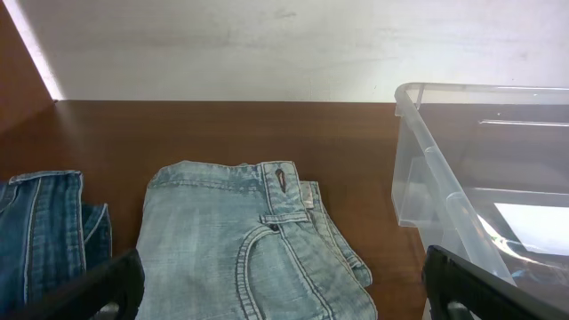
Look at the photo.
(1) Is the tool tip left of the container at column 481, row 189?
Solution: yep
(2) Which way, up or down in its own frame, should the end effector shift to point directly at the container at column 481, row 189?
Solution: down
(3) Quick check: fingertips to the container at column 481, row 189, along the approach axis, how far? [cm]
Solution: 24.1cm
